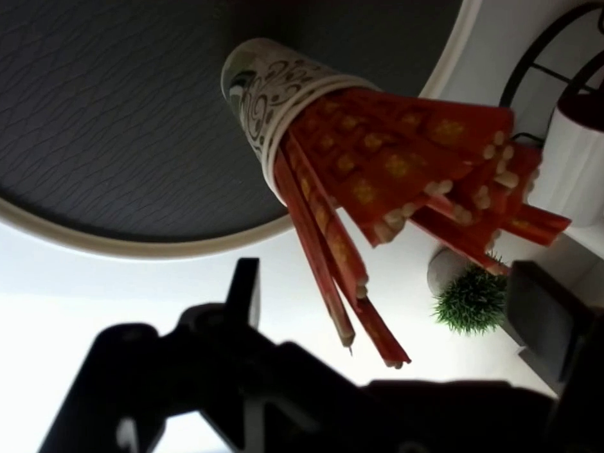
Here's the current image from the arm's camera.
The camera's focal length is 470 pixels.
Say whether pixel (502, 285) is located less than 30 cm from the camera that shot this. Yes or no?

No

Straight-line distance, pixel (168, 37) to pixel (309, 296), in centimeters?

About 37.0 cm

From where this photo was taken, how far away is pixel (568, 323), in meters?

About 0.128 m

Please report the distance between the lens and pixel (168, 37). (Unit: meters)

About 0.314 m

